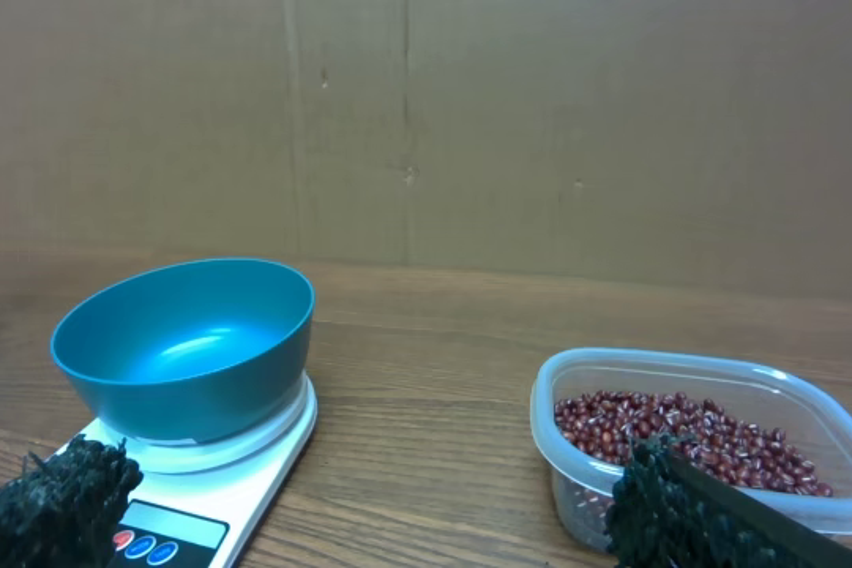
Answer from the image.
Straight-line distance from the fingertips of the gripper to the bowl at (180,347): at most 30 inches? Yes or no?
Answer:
Yes.
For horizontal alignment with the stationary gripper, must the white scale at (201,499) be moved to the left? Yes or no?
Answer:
No.
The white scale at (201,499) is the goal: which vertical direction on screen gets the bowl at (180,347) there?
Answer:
Down.
